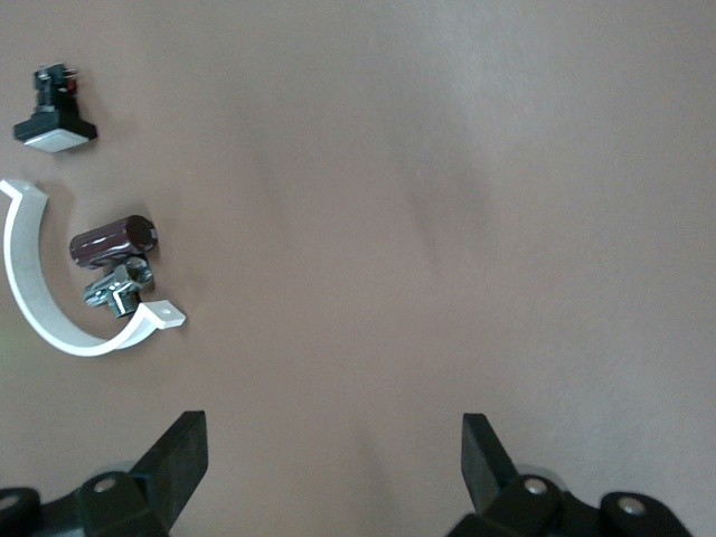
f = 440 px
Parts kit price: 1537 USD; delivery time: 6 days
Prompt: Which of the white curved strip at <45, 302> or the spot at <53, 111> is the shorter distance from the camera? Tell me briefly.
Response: Looks like the spot at <53, 111>.

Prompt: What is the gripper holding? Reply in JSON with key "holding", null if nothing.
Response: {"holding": null}

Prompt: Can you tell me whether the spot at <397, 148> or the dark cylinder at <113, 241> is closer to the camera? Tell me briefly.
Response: The spot at <397, 148> sits closer.

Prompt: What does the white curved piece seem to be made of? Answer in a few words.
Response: White plastic, it seems

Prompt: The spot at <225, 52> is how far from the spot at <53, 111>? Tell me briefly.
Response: roughly 14.3 cm

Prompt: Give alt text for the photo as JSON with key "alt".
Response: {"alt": "An open black gripper over a plain greyish surface, with a white curved piece and a few small parts at the left"}

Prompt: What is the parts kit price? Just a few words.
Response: 1537 USD

